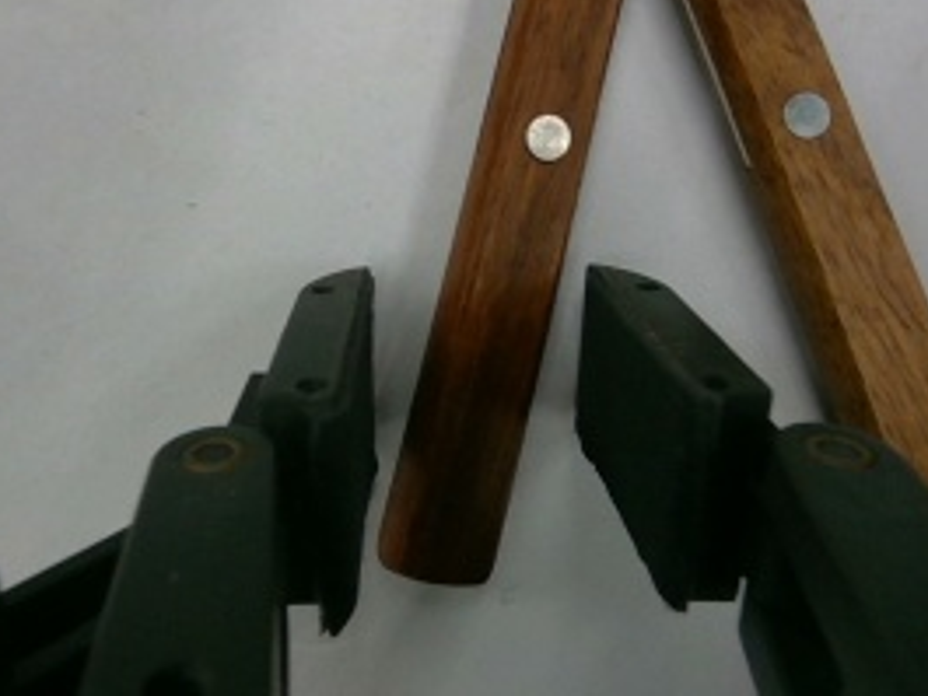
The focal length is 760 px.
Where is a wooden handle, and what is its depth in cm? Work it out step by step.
Position in the image: (845, 260)
Endpoints: (769, 211), (870, 171)
Apparent size = sqrt((870 - 769)**2 + (211 - 171)**2) = 109 px
True size ~ 1.4 cm
Depth = focal length * true size / apparent size = 760 * 1.4 / 109 = 9.8 cm
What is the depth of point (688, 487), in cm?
7.0
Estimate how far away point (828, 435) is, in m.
0.07
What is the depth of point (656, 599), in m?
0.12
